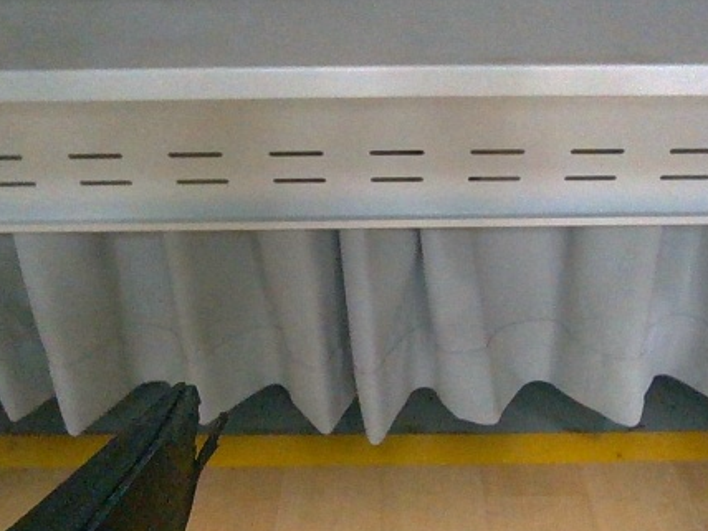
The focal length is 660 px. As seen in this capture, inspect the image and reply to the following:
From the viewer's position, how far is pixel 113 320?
0.77 metres

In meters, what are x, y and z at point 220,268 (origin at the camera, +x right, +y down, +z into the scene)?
(-0.146, 0.003, 0.734)

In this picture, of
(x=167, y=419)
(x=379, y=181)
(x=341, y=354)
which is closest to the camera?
(x=167, y=419)

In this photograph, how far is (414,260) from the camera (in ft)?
2.35

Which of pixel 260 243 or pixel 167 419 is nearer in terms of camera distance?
pixel 167 419

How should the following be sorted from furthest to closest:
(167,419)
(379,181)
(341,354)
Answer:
1. (341,354)
2. (379,181)
3. (167,419)

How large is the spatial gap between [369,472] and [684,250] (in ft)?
1.45

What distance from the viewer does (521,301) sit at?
75.4 cm

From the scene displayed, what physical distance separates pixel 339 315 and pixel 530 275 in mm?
216

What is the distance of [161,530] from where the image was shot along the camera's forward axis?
8.8 centimetres

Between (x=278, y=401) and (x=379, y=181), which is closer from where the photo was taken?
(x=379, y=181)

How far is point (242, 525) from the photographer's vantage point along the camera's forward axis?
0.74 m

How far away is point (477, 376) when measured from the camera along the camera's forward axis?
751 millimetres

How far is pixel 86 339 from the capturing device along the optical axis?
0.75 metres

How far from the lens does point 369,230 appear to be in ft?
2.12

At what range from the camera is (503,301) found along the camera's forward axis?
0.76m

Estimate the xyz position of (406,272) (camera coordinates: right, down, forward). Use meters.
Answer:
(0.057, 0.007, 0.713)

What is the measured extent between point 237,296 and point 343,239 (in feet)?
0.55

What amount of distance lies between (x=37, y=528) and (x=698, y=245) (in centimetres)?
76.5

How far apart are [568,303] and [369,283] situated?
23.8cm

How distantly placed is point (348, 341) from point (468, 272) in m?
0.16

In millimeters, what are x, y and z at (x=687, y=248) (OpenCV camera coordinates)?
(372, -18, 716)

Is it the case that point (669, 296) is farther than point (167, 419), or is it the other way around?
point (669, 296)
